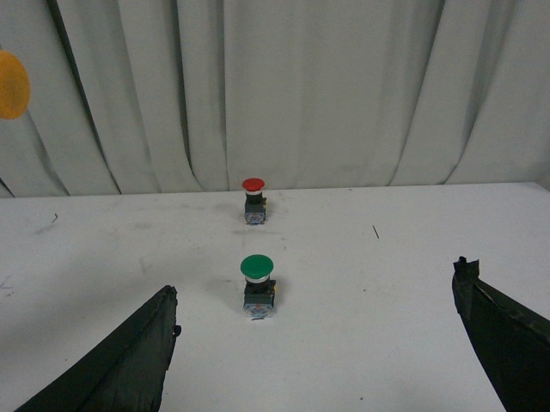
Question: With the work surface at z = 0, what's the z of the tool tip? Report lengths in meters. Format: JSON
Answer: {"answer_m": 0.264}

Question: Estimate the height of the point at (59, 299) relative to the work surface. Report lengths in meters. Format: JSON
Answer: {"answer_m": 0.000}

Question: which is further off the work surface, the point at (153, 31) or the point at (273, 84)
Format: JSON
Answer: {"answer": "point at (153, 31)"}

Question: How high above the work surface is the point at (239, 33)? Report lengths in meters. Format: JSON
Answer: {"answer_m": 0.304}

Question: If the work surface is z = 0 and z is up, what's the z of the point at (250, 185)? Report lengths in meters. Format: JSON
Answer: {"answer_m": 0.074}

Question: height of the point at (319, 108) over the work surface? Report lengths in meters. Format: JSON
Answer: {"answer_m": 0.179}

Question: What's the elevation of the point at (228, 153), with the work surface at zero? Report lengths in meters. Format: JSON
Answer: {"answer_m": 0.094}

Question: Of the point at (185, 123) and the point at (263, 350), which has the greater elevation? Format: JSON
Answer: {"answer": "point at (185, 123)"}

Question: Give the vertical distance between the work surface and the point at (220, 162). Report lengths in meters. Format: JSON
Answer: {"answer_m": 0.073}

